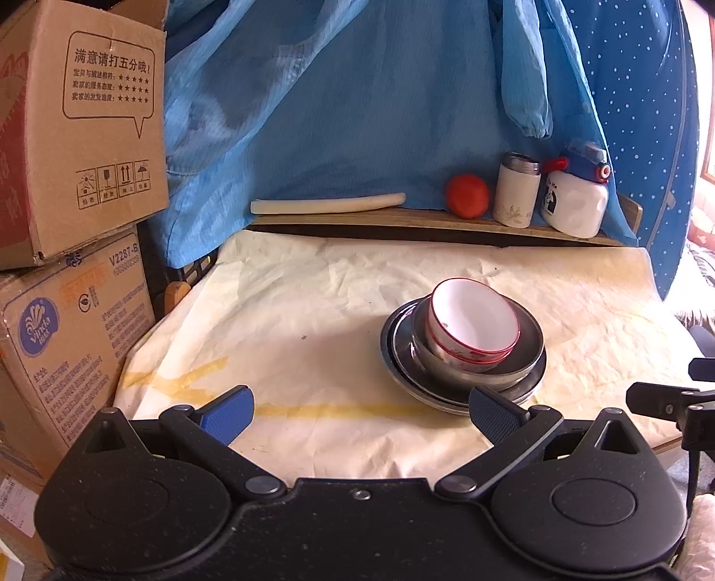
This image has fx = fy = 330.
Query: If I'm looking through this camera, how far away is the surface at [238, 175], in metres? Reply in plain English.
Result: I'd say 0.429 meters.
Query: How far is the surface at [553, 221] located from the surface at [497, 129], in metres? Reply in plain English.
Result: I'd say 0.173 meters.
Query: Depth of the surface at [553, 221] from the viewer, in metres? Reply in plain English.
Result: That's 0.469 meters.
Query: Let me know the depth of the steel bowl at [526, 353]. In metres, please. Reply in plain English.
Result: Roughly 0.273 meters.
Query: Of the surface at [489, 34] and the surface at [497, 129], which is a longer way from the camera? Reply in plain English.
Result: I'd go with the surface at [497, 129].
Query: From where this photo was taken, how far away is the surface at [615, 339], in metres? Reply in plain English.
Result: About 0.351 meters from the camera.
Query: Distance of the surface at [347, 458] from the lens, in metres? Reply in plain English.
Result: About 0.226 meters from the camera.
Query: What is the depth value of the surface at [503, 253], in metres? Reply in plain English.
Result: About 0.512 meters.
